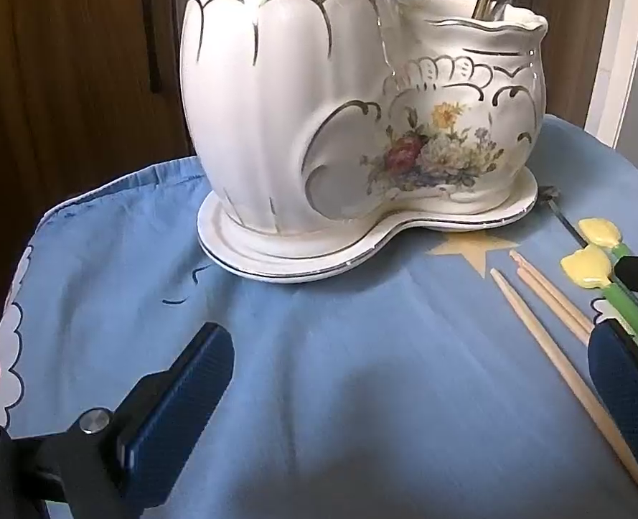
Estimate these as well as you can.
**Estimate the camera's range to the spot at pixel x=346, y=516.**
That's 123 mm.

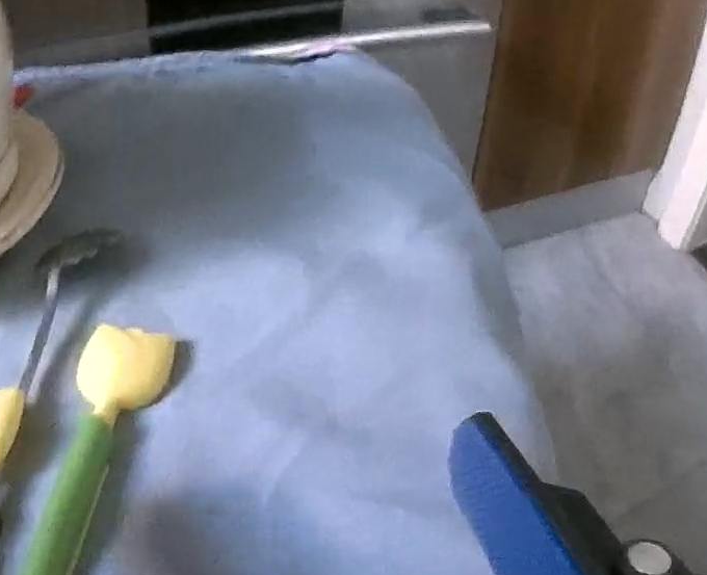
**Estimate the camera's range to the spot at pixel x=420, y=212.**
That's 208 mm.

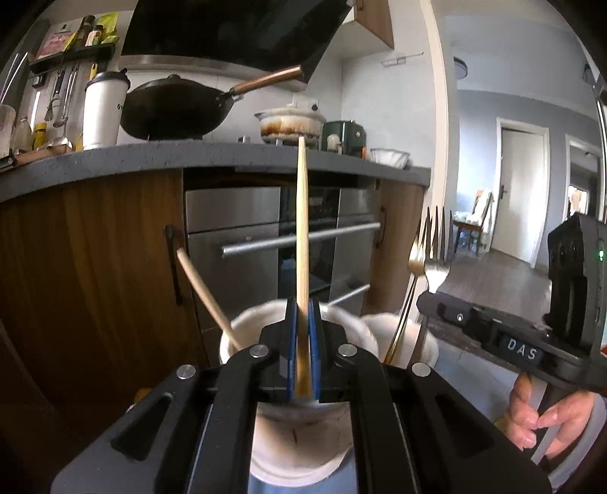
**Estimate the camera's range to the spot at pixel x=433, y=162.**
That's 915 mm.

